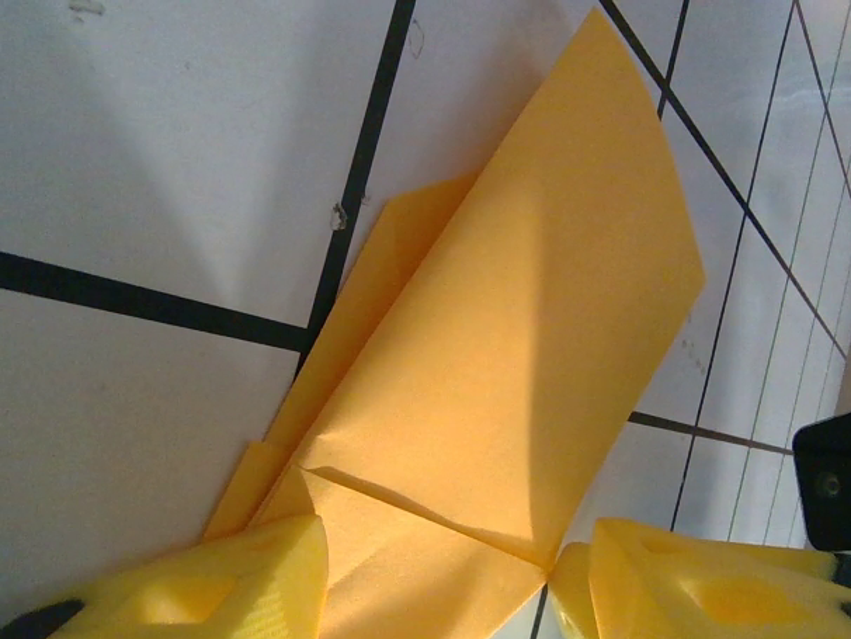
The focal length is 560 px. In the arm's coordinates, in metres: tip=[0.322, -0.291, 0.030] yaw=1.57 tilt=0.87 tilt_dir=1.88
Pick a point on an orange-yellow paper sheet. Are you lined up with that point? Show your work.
Orange-yellow paper sheet: pixel (454, 434)
Going straight down, the gripper lands at: (389, 509)
Error right in the image ≈ 0.017 m
Error up in the image ≈ 0.010 m
Image right, in the arm's axes = (cos(yaw), sin(yaw)) = (cos(1.57), sin(1.57)) = (0.001, 1.000)
Image up, in the arm's axes = (-sin(yaw), cos(yaw)) = (-1.000, 0.001)
Move = error right × image right + error up × image up = 0.017 × (0.001, 1.000) + 0.010 × (-1.000, 0.001) = (-0.010, 0.017) m
Goal = tip + move = (0.322, -0.291) + (-0.010, 0.017) = (0.312, -0.274) m
Distance to move = √((-0.010)² + 0.017²) = 0.01972 m
Lined up (within 0.02 m)? 0.01972 < 0.02, so yes
